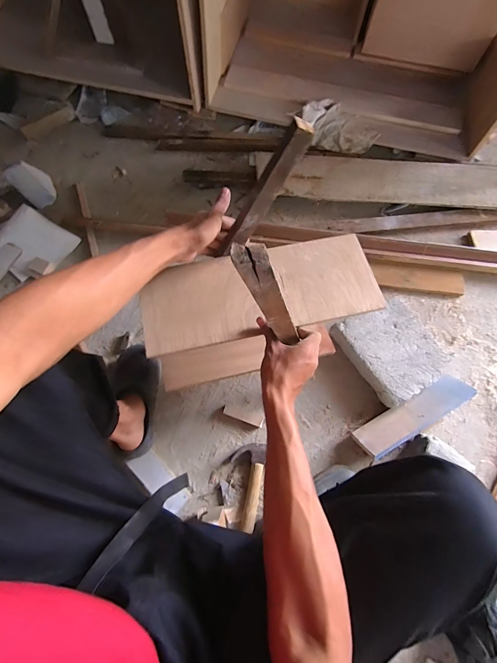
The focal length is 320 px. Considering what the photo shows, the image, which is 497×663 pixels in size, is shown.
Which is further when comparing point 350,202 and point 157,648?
point 350,202

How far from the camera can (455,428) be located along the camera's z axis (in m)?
0.804

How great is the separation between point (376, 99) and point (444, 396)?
104.9 cm

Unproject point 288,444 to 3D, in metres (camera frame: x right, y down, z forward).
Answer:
(0.049, 0.139, 0.391)

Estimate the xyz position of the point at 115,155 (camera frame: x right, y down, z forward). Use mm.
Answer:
(-462, -612, 1096)

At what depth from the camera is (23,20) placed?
133.5cm

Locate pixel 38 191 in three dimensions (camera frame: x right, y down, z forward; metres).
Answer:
(-0.644, -0.430, 0.967)

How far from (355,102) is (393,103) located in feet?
0.463

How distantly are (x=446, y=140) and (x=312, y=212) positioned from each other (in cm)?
55.5

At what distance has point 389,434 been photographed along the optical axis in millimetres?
739

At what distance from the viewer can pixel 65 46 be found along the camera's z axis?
110.9 centimetres

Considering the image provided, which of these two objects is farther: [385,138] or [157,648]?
[385,138]

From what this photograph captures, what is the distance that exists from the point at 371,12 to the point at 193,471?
61.04 inches

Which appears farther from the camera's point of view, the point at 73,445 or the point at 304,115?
the point at 304,115

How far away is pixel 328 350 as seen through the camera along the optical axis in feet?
2.355

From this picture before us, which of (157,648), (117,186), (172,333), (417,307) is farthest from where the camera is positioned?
(117,186)

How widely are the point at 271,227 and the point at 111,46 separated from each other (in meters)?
0.971

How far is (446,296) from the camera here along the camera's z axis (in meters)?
0.933

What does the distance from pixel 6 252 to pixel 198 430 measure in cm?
75.0

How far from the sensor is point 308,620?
28.6 centimetres

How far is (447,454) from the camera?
2.311 feet

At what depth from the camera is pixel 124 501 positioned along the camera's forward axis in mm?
436

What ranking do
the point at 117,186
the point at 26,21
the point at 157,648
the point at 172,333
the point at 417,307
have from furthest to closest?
1. the point at 26,21
2. the point at 117,186
3. the point at 417,307
4. the point at 172,333
5. the point at 157,648
